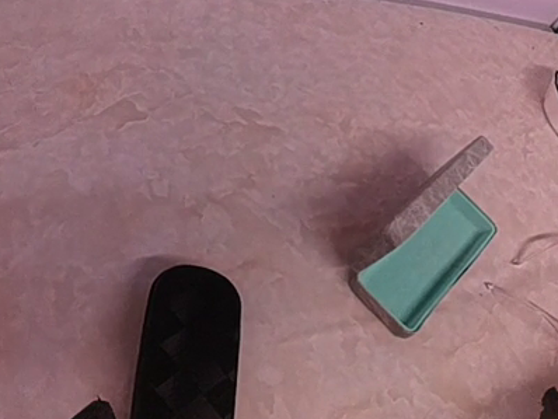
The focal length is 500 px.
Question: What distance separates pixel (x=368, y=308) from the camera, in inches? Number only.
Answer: 14.9

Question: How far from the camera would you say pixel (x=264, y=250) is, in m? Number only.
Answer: 0.379

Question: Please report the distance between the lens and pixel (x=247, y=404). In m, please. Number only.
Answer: 0.316

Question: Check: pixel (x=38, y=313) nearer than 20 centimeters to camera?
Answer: No

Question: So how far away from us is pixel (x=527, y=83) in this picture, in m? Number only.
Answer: 0.644

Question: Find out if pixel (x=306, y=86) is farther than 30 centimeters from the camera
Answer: Yes

